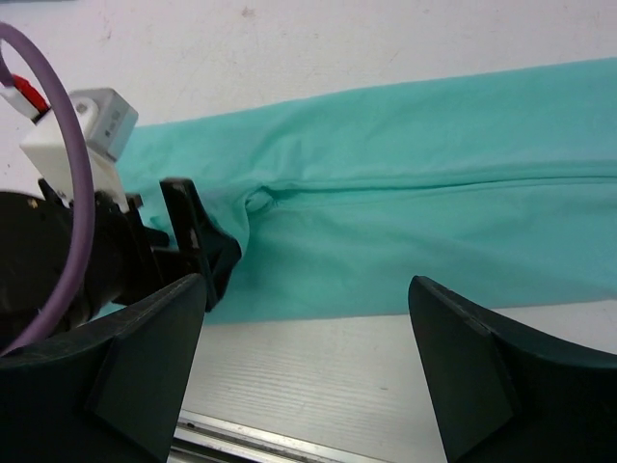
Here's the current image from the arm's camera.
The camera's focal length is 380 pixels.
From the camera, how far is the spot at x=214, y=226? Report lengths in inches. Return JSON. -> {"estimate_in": 11.5}
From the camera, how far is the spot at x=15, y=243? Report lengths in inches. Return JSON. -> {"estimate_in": 6.0}
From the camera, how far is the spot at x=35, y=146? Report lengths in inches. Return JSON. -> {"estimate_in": 8.6}
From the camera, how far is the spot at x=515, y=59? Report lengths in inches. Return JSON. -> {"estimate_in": 13.9}
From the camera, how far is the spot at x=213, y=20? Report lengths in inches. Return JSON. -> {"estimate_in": 17.8}
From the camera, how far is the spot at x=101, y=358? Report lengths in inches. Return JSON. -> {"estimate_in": 3.1}
